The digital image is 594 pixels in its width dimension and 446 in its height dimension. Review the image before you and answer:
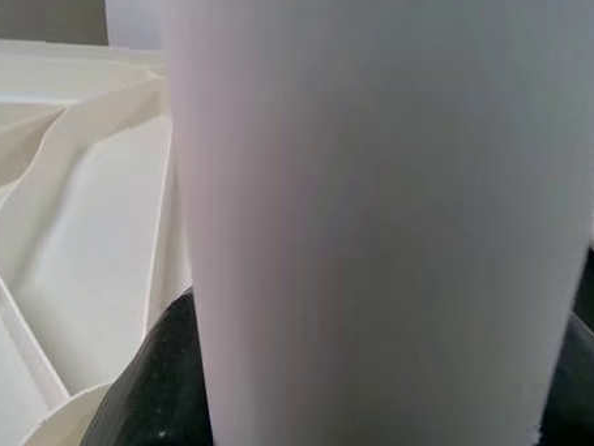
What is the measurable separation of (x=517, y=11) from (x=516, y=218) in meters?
0.018

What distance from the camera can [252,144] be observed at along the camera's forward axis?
0.151 feet

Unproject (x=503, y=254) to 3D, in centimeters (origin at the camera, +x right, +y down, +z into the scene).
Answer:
(1.9, 0.3, 4.9)

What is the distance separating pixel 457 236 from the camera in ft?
0.153

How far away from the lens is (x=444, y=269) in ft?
0.158

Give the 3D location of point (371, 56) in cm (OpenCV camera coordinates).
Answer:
(0.6, -1.3, 4.0)

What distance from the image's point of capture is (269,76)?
0.043m

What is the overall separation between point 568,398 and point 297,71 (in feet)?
0.154

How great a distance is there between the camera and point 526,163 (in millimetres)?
45

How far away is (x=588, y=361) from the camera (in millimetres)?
62

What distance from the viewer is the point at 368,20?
39 millimetres

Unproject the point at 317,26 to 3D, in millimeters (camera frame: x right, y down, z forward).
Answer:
(2, -15, 40)

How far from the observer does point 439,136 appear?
0.138 feet

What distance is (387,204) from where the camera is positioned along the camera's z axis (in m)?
0.045

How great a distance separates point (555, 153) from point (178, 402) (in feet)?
0.151
